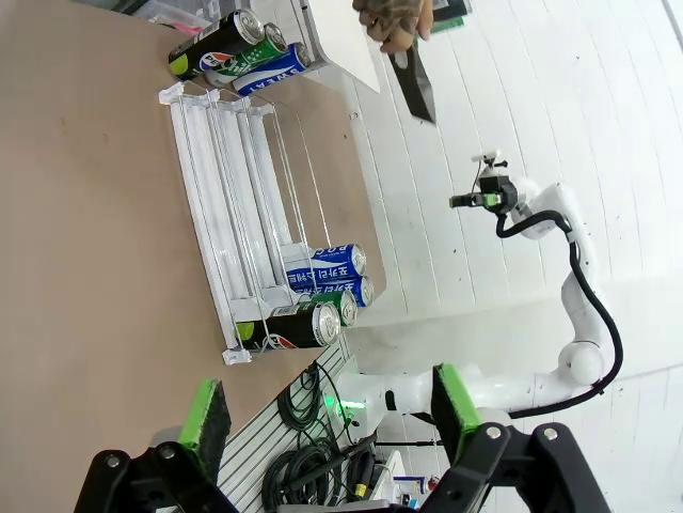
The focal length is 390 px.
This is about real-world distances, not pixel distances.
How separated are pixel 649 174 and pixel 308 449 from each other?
204.1 cm

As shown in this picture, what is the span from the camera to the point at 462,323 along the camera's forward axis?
2025mm

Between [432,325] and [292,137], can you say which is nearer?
[292,137]

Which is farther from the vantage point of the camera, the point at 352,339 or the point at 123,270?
the point at 352,339

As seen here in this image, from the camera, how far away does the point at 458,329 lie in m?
2.040

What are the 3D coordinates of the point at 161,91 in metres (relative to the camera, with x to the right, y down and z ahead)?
(-0.239, -0.227, 0.448)

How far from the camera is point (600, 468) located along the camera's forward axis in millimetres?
1822

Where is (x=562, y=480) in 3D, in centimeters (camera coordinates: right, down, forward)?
(5.5, 5.4, 7.4)

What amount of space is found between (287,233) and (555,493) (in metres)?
0.627

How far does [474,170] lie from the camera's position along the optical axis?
1.875 m

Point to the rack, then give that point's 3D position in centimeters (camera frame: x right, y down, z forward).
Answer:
(240, 214), at (-14.7, -6.9, 56.1)

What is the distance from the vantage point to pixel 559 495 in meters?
0.074

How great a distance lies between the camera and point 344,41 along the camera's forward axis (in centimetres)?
122.4

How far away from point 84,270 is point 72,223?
0.049 m

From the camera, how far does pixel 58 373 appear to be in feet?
0.928

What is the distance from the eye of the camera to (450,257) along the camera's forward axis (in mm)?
1994

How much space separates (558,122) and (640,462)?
217.3 centimetres

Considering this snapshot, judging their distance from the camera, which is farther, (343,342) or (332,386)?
(343,342)
